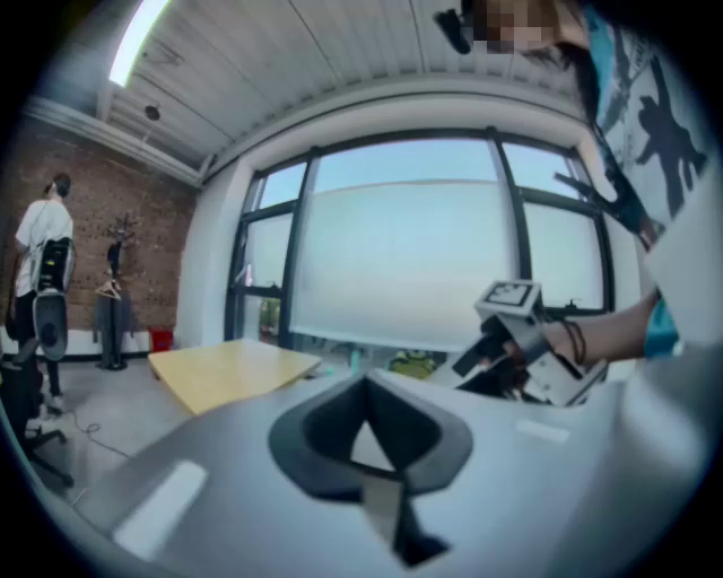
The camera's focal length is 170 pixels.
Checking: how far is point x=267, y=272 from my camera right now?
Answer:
Roughly 1707 mm.
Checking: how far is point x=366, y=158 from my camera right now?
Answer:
Roughly 1402 mm.
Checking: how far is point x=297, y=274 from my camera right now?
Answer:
Roughly 1457 mm.
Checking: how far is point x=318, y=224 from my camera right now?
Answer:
Roughly 1463 mm.
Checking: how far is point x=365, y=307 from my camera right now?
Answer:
Roughly 1267 mm.
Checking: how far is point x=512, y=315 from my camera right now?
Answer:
Roughly 135 mm.
